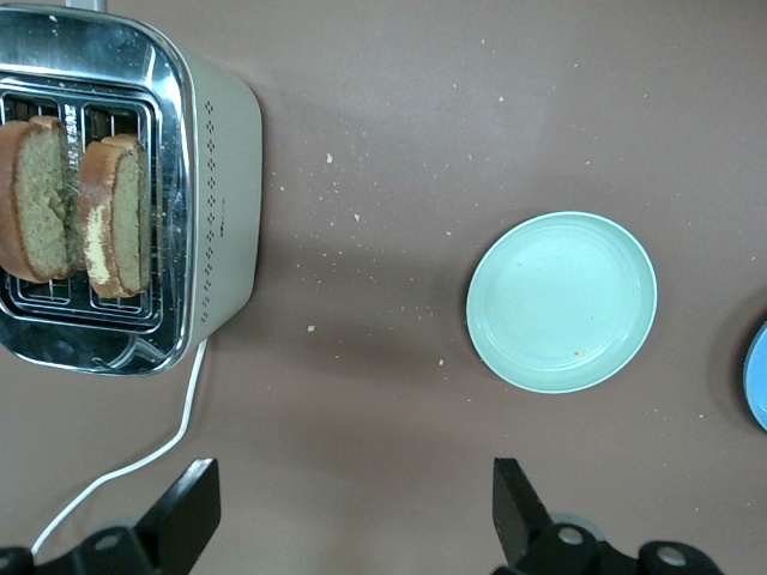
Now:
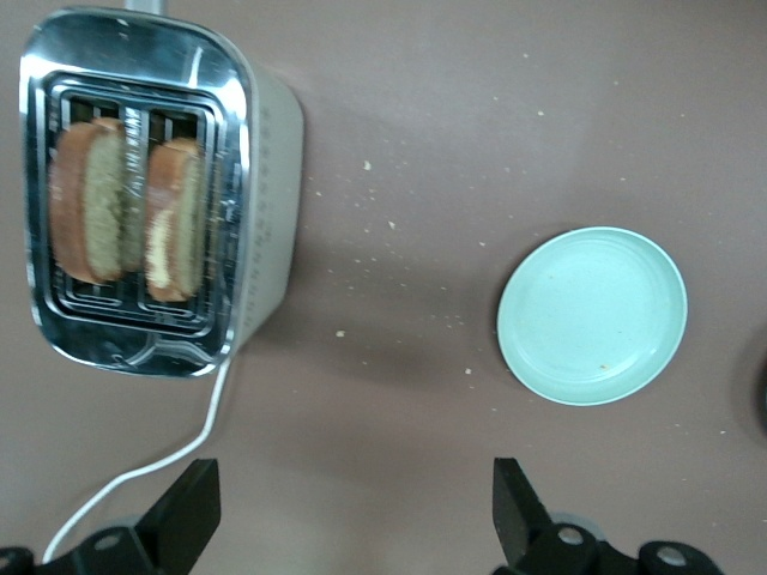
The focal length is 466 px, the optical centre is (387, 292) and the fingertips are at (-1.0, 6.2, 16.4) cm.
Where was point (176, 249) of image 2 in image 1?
[115, 244]
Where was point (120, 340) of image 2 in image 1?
[73, 339]
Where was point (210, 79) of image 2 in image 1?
[145, 74]
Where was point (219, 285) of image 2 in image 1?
[169, 281]
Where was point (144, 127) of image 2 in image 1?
[81, 124]
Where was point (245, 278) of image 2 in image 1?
[194, 273]
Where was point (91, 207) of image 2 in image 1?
[28, 206]
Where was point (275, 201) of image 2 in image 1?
[232, 197]
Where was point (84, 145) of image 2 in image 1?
[16, 143]
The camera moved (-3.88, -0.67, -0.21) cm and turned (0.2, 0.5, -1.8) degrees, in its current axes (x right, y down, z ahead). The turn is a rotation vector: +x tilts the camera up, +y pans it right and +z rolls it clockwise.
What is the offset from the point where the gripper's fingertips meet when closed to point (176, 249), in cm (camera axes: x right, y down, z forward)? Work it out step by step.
Match in image 1: (115, 244)
Lens distortion: small
With the camera's turn undone = (115, 244) rotated by (-0.2, -0.5, 1.8) degrees = (111, 237)
Parallax in x = 111 - 176 = -65 px
Pixels from centre = 111 - 387 = -276 px
Depth = (focal length · move right - pixels from centre · move ahead) / parallax = (466 · (-3.88) - (-276) · (-0.21)) / (-65) = (-1808.08 - 57.96) / (-65) = -1866.04 / (-65) = 28.7 cm
Right of the camera = (x - centre x) · depth / focal length = (176 - 387) · 28.7 / 466 = -13.0 cm
Down from the camera = (y - centre y) · depth / focal length = (249 - 292) · 28.7 / 466 = -2.6 cm
Offset = (right, down, depth) - fingertips = (-13.0, -2.6, 28.7) - (-1.0, 6.2, 16.4) = (-12.0, -8.8, 12.3) cm
Between the fingers? no
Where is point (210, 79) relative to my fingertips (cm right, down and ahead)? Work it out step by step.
Match in image 1: (145, 74)
Lens distortion: small
With the camera's turn undone = (145, 74) rotated by (-0.2, -0.5, 1.8) degrees = (147, 67)
Parallax in x = 147 - 210 = -63 px
Pixels from centre = 147 - 387 = -240 px
Depth = (focal length · move right - pixels from centre · move ahead) / parallax = (466 · (-3.88) - (-240) · (-0.21)) / (-63) = (-1808.08 - 50.4) / (-63) = -1858.48 / (-63) = 29.5 cm
Right of the camera ≈ -11.3 cm
Down from the camera ≈ -13.6 cm
Offset = (right, down, depth) - fingertips = (-11.3, -13.6, 29.5) - (-1.0, 6.2, 16.4) = (-10.3, -19.8, 13.1) cm
Between the fingers? no
